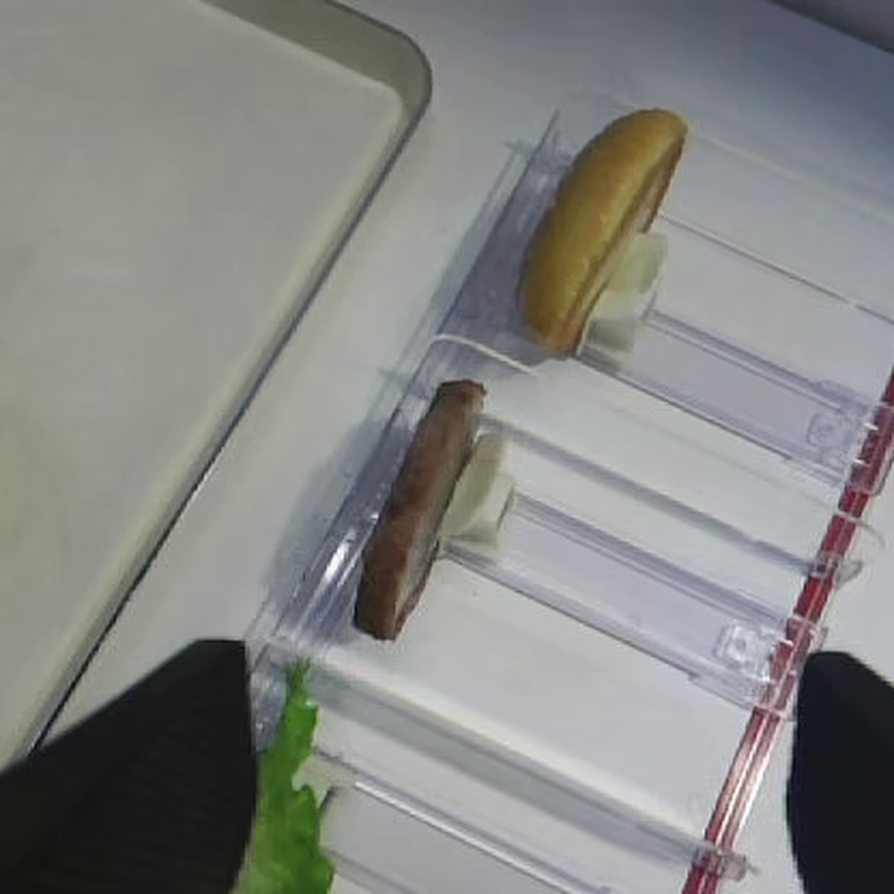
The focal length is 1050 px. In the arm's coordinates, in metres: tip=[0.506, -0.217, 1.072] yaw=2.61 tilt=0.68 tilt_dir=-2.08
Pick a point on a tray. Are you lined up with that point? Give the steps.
Tray: at (112, 237)
Where the gripper would land, going straight down: (536, 772)
Offset right in the picture ≈ -0.173 m
Offset up in the picture ≈ 0.208 m
Picture right, in the arm's axes = (cos(yaw), sin(yaw)) = (cos(2.61), sin(2.61)) = (-0.862, 0.507)
Picture up, in the arm's axes = (-sin(yaw), cos(yaw)) = (-0.507, -0.862)
Move = offset right * picture right + offset up * picture up = -0.173 * (-0.862, 0.507) + 0.208 * (-0.507, -0.862) = (0.044, -0.267) m
Target = tip + move = (0.506, -0.217) + (0.044, -0.267) = (0.550, -0.484) m
Length of the move = sqrt(0.044^2 + (-0.267)^2) = 0.271 m
Lined up (within 0.02 m)? 0.271 >= 0.02, so no
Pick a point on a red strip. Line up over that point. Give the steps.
Red strip: at (877, 452)
Where the gripper would land, going straight down: (536, 772)
Offset right in the picture ≈ 0.136 m
Offset up in the picture ≈ 0.126 m
Picture right, in the arm's axes = (cos(yaw), sin(yaw)) = (cos(2.61), sin(2.61)) = (-0.862, 0.507)
Picture up, in the arm's axes = (-sin(yaw), cos(yaw)) = (-0.507, -0.862)
Move = offset right * picture right + offset up * picture up = 0.136 * (-0.862, 0.507) + 0.126 * (-0.507, -0.862) = (-0.181, -0.040) m
Target = tip + move = (0.506, -0.217) + (-0.181, -0.040) = (0.325, -0.257) m
Length of the move = sqrt((-0.181)^2 + (-0.040)^2) = 0.185 m
Lined up already (within 0.02 m)? 0.185 >= 0.02, so no
